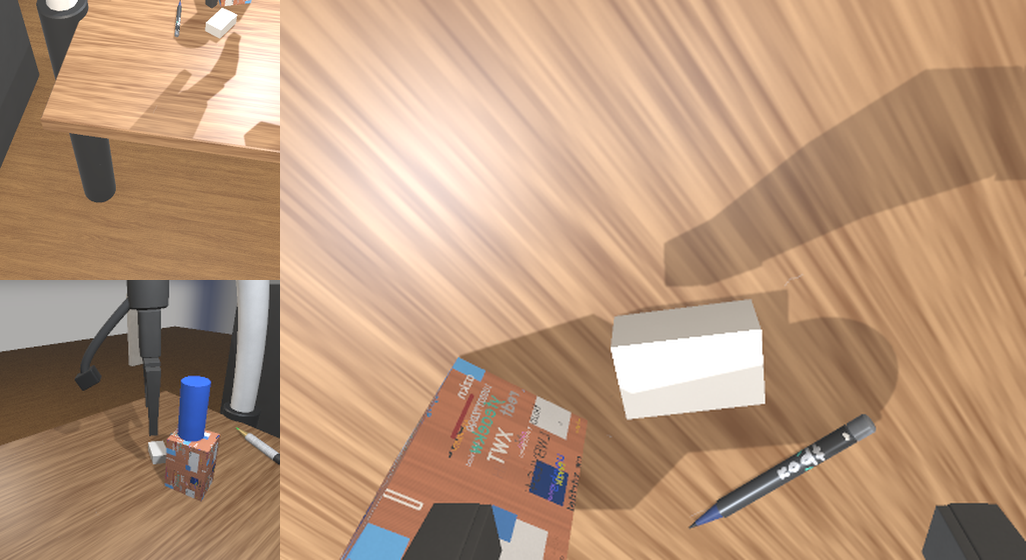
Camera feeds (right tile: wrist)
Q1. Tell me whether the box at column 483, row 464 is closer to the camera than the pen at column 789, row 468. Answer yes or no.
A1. Yes.

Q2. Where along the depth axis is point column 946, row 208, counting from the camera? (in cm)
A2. ~16.3 centimetres.

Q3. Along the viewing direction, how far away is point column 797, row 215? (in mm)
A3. ~164 millimetres.

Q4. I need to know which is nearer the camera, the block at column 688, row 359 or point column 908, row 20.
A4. Point column 908, row 20.

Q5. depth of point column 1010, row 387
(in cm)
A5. ~19.7 centimetres.

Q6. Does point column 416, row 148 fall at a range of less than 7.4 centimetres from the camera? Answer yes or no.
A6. No.

